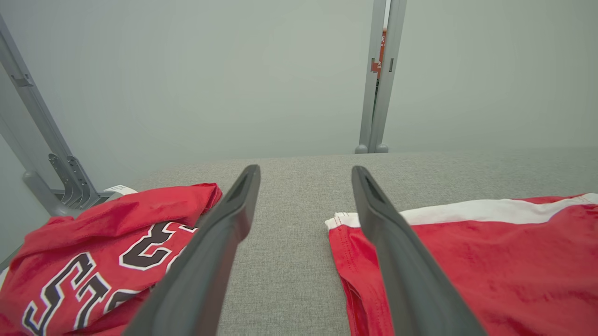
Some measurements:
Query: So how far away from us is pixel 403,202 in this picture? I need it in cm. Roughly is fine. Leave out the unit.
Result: 30
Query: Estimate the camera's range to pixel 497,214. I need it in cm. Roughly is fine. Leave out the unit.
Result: 24
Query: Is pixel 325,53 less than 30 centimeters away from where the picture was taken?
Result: No
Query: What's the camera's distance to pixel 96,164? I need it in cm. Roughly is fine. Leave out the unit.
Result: 76
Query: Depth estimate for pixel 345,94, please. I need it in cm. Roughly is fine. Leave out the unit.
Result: 65
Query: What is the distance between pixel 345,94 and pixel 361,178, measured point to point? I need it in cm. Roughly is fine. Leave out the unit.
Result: 60
